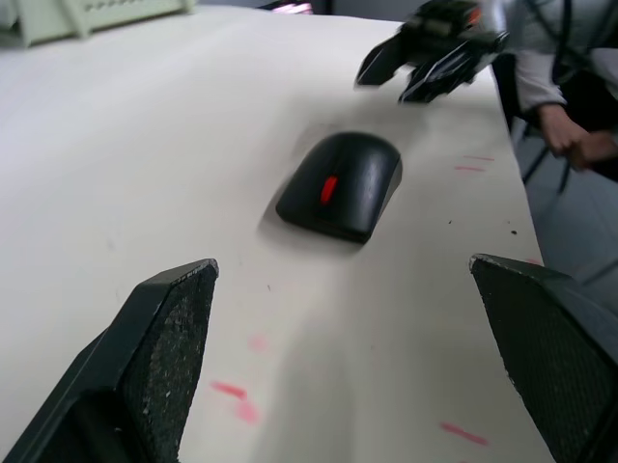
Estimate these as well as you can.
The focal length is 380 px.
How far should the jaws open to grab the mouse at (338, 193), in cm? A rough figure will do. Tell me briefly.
Approximately 6 centimeters.
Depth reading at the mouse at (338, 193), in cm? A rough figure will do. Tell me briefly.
Roughly 21 centimeters.
